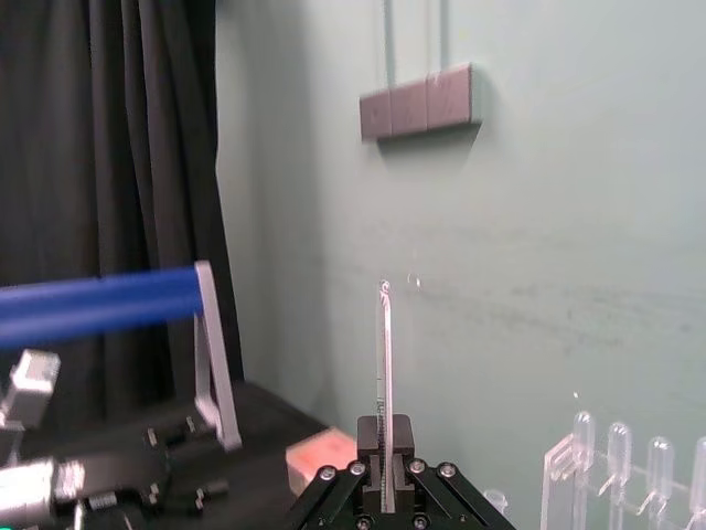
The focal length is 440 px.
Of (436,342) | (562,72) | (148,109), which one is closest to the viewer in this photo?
(562,72)

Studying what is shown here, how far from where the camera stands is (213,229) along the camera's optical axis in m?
1.004

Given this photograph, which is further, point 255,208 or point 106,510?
point 255,208

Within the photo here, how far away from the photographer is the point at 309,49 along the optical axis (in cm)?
103.3

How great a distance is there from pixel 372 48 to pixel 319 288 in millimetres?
584

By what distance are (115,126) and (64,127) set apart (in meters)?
0.147

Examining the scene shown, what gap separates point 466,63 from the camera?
73.0cm

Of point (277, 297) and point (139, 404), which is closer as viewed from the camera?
point (139, 404)

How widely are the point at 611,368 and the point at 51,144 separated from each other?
1289 mm

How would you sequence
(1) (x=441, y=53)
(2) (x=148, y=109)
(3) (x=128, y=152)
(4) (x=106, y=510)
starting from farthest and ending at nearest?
(3) (x=128, y=152)
(2) (x=148, y=109)
(1) (x=441, y=53)
(4) (x=106, y=510)

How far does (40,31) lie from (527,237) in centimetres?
121.3

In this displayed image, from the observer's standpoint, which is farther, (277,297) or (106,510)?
(277,297)

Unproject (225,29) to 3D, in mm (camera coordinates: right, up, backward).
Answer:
(-402, 741, -1315)

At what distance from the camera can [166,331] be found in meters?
1.162

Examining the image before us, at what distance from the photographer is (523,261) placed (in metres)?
0.704

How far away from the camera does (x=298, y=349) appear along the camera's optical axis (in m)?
1.281

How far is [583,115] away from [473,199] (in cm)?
21.2

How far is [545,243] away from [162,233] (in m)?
0.780

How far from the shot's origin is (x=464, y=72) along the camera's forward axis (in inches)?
27.20

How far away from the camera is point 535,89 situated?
0.650 meters

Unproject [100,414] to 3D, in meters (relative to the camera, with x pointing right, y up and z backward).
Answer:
(-0.671, -0.373, -1.126)

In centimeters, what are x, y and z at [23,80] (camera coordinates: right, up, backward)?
(-80.3, 46.2, -103.7)

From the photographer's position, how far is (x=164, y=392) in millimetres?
1170
